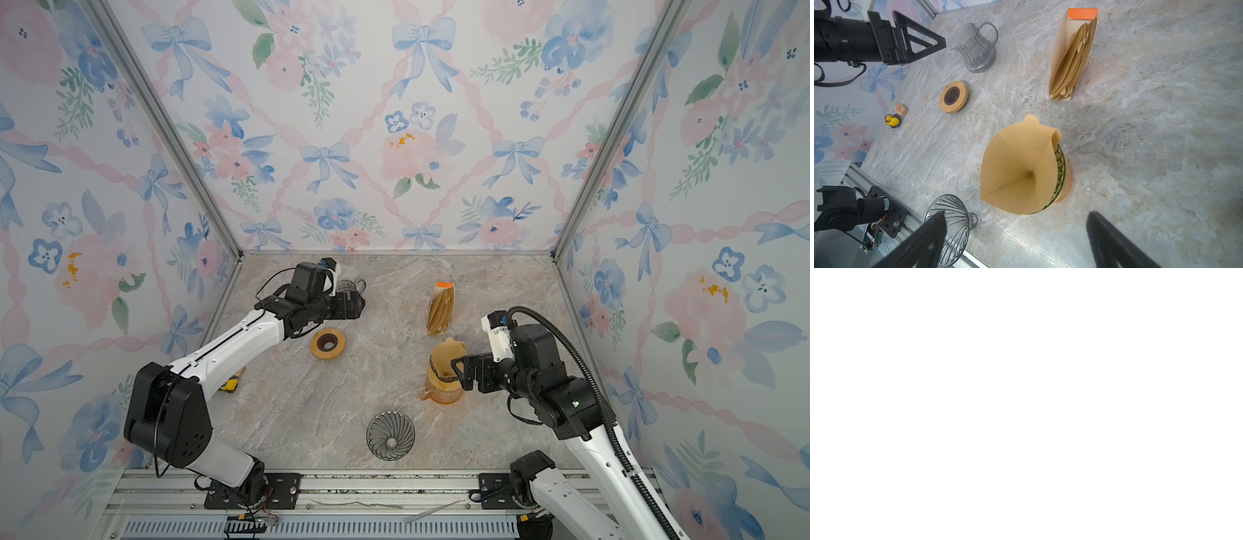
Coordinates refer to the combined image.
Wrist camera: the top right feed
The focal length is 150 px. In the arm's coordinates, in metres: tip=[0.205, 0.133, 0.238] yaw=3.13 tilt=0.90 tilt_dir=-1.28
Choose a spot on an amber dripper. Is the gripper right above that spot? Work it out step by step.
Amber dripper: pixel (1060, 171)
Spot straight below the gripper: (1037, 211)
Gap right in the image ≈ 0.026 m
Gap up in the image ≈ 0.034 m
Image right, in the arm's axes = (cos(yaw), sin(yaw)) = (cos(3.13), sin(3.13)) = (-1.000, 0.012)
Image up, in the arm's axes = (-sin(yaw), cos(yaw)) = (-0.012, -1.000)
Move = gap right × image right + gap up × image up = 0.026 × (-1.000, 0.012) + 0.034 × (-0.012, -1.000) = (-0.026, -0.034) m
Target = tip + move = (0.205, 0.133) + (-0.026, -0.034) = (0.179, 0.099) m
Distance to move = √((-0.026)² + (-0.034)²) = 0.043 m
Lined up (within 0.02 m)? 0.043 ≥ 0.02, so no
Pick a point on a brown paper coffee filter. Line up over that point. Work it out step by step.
Brown paper coffee filter: pixel (1017, 169)
Spot straight below the gripper: (1037, 211)
Gap right in the image ≈ -0.037 m
Gap up in the image ≈ 0.047 m
Image right, in the arm's axes = (cos(yaw), sin(yaw)) = (cos(3.13), sin(3.13)) = (-1.000, 0.012)
Image up, in the arm's axes = (-sin(yaw), cos(yaw)) = (-0.012, -1.000)
Move = gap right × image right + gap up × image up = -0.037 × (-1.000, 0.012) + 0.047 × (-0.012, -1.000) = (0.036, -0.047) m
Target = tip + move = (0.205, 0.133) + (0.036, -0.047) = (0.241, 0.086) m
Distance to move = √(0.036² + (-0.047)²) = 0.059 m
Lined up before the move (within 0.02 m)? 0.059 ≥ 0.02, so no
